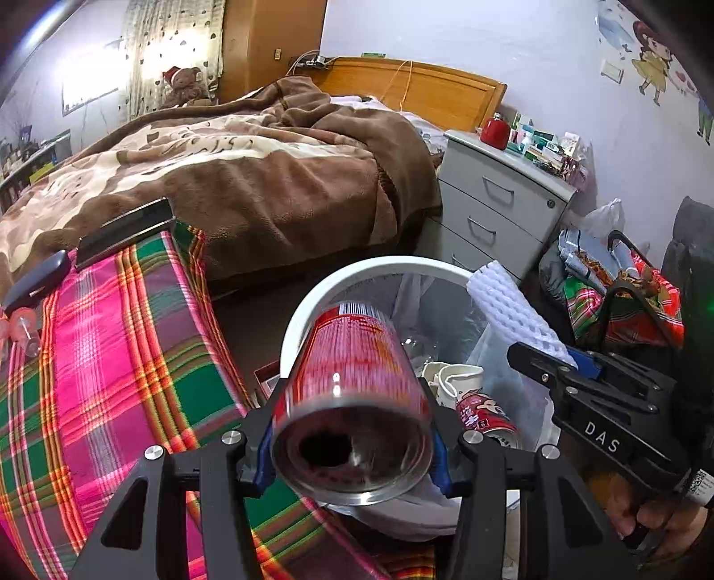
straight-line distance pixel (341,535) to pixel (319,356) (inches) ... 4.6
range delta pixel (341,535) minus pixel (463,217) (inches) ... -24.6
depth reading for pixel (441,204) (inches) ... 30.7
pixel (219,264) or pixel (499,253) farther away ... pixel (499,253)
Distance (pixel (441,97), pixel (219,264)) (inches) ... 44.1
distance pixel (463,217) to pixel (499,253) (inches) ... 5.9
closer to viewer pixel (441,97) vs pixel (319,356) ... pixel (319,356)
